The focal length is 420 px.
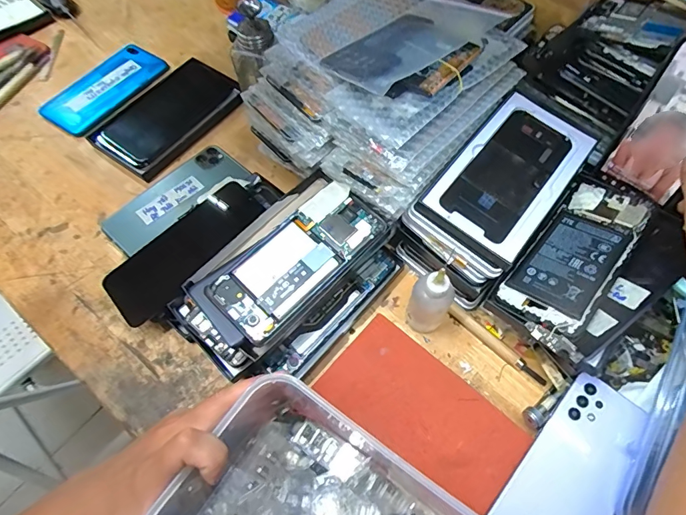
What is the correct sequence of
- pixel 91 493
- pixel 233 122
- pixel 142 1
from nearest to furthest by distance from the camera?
pixel 91 493, pixel 233 122, pixel 142 1

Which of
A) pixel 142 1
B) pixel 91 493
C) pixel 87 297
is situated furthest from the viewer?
pixel 142 1

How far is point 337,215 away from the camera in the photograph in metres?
0.399

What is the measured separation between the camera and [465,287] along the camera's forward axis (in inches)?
15.44

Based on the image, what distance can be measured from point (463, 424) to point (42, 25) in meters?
0.741

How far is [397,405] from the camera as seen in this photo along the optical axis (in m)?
0.375

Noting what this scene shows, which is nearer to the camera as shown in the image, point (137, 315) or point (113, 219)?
point (137, 315)

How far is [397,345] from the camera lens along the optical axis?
0.398 m

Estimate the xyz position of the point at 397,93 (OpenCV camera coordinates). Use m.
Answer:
(0.047, -0.139, 0.356)

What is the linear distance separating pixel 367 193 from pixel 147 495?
10.75 inches

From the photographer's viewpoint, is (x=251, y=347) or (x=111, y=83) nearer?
(x=251, y=347)

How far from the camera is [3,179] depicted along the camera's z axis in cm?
50.1

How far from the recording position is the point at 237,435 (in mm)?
346

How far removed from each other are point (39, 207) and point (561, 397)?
561 mm

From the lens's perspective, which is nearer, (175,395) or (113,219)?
(175,395)

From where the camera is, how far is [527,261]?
36.4cm

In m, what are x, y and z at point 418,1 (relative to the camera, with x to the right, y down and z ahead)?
(0.077, -0.259, 0.423)

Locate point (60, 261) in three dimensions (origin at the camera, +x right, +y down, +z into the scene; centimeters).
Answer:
(-28.7, 0.4, 45.6)

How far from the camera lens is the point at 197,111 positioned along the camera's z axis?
0.543 meters

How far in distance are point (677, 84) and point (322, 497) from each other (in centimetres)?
42.7

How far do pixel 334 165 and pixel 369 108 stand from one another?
0.062 metres

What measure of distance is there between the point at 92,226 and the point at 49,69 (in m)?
0.257

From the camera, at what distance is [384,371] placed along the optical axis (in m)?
0.389
